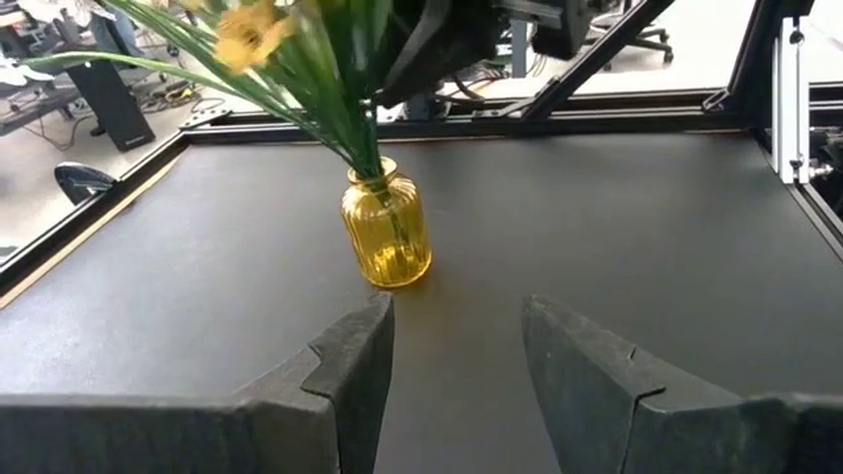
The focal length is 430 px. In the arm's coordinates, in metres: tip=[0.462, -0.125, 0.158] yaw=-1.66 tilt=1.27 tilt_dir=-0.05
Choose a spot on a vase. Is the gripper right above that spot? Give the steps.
Vase: pixel (382, 202)
Going straight down, the gripper lands: below the picture
Error right in the picture ≈ -0.049 m
Error up in the picture ≈ 0.182 m
Picture right, in the arm's axes = (cos(yaw), sin(yaw)) = (cos(-1.66), sin(-1.66)) = (-0.089, -0.996)
Picture up, in the arm's axes = (-sin(yaw), cos(yaw)) = (0.996, -0.089)
Move = error right × picture right + error up × picture up = -0.049 × (-0.089, -0.996) + 0.182 × (0.996, -0.089) = (0.186, 0.033) m
Target = tip + move = (0.462, -0.125) + (0.186, 0.033) = (0.648, -0.092) m
Length of the move = √(0.186² + 0.033²) = 0.189 m
Lined up (within 0.02 m)? 0.189 ≥ 0.02, so no
